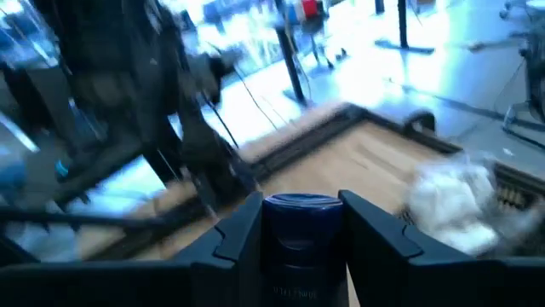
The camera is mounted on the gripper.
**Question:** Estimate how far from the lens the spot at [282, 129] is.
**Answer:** About 73.8 cm from the camera.

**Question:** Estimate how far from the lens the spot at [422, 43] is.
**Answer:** About 294.3 cm from the camera.

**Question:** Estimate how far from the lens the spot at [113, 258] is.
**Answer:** About 53.5 cm from the camera.

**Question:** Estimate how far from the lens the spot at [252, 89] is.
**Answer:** About 331.7 cm from the camera.

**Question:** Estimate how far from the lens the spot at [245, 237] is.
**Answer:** About 6.8 cm from the camera.

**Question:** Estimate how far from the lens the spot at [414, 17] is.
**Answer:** About 351.4 cm from the camera.

